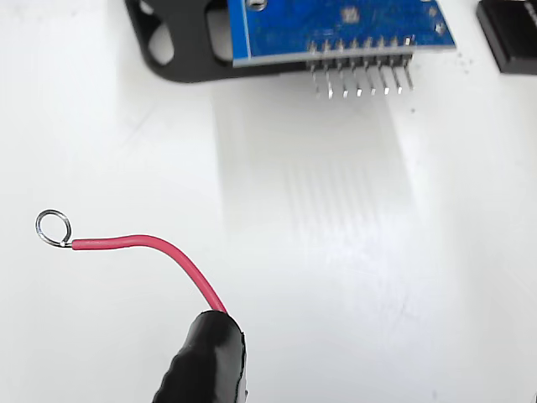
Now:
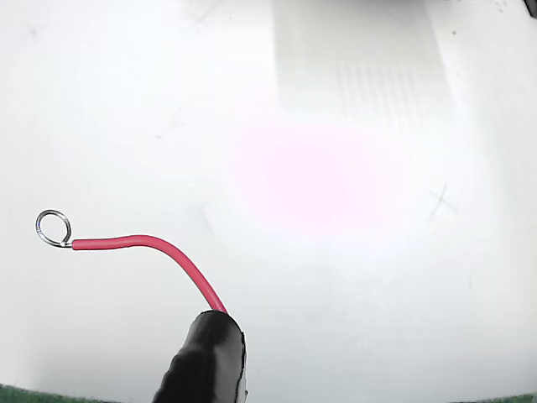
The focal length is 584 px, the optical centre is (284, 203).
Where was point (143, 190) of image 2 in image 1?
[91, 330]
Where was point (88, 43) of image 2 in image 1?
[19, 158]
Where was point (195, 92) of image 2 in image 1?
[132, 213]
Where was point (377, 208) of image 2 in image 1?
[338, 332]
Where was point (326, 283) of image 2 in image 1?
out of view
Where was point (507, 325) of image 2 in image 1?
out of view
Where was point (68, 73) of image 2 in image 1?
[3, 197]
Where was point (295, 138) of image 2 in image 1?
[244, 260]
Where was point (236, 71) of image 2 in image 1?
[174, 183]
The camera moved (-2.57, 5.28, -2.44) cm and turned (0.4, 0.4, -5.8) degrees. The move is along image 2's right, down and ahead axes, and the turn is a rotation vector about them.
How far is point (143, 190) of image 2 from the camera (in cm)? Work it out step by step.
Match in image 1: (91, 330)
Lens distortion: too large to triangulate
Depth ≈ 25.0 cm
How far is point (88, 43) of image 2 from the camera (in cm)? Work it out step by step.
Match in image 1: (19, 158)
Lens distortion: too large to triangulate
Depth ≈ 28.5 cm
